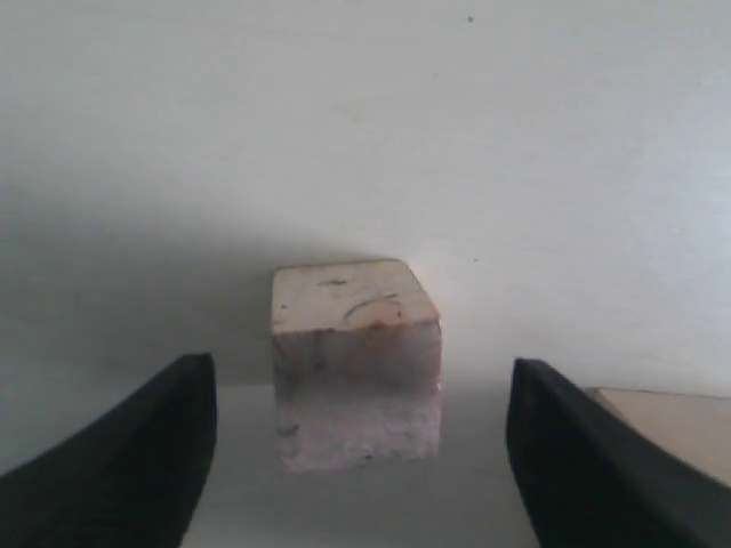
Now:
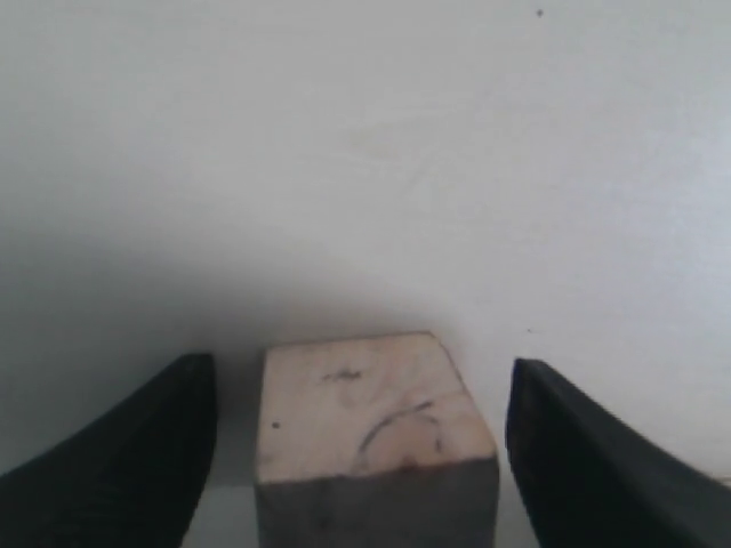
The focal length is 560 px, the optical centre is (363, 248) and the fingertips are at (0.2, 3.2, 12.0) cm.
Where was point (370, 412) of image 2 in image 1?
[352, 300]
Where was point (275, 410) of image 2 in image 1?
[283, 300]
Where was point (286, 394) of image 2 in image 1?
[290, 292]
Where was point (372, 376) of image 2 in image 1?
[355, 282]
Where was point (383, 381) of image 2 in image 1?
[362, 285]
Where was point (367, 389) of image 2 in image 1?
[350, 289]
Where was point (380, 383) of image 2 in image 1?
[360, 285]
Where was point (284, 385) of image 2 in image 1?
[289, 288]
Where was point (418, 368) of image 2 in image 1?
[389, 278]
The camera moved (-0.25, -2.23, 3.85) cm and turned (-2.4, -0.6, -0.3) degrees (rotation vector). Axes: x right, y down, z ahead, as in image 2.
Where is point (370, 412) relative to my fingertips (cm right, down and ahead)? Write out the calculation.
Same point in image 1: (352, 300)
Lens distortion: small
Corrected for the turn = (352, 300) rotated by (2.4, 0.6, 0.3) degrees = (358, 276)
Shift in y = 276 - 412 = -136 px
Pixels from centre = 276 - 248 = 28 px
Depth = (focal length * move down - pixels from centre * move ahead) / shift = (560 * (-2.23) - 28 * 3.85) / (-136) = (-1248.8 - 107.8) / (-136) = -1356.6 / (-136) = 10.0 cm
Right of the camera = (x - centre x) * depth / focal length = (370 - 363) * 10.0 / 560 = 0.1 cm
Down from the camera = (y - centre y) * depth / focal length = (412 - 248) * 10.0 / 560 = 2.9 cm
From the fingertips = (right, down, depth) - fingertips = (0.1, 2.9, 10.0) - (0.2, 3.2, 12.0) = (-0.1, -0.3, -2.0) cm
Would the fingertips close on that exact spot? yes
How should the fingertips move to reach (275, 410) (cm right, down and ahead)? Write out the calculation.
Same point in image 1: (283, 300)
Lens distortion: small
Corrected for the turn = (283, 300) rotated by (2.4, 0.6, 0.3) degrees = (289, 276)
Shift in y = 276 - 410 = -134 px
Pixels from centre = 276 - 248 = 28 px
Depth = (focal length * move down - pixels from centre * move ahead) / shift = (560 * (-2.23) - 28 * 3.85) / (-134) = (-1248.8 - 107.8) / (-134) = -1356.6 / (-134) = 10.1 cm
Right of the camera = (x - centre x) * depth / focal length = (275 - 363) * 10.1 / 560 = -1.6 cm
Down from the camera = (y - centre y) * depth / focal length = (410 - 248) * 10.1 / 560 = 2.9 cm
From the fingertips = (right, down, depth) - fingertips = (-1.6, 2.9, 10.1) - (0.2, 3.2, 12.0) = (-1.8, -0.3, -1.9) cm
Would the fingertips close on that exact spot? yes
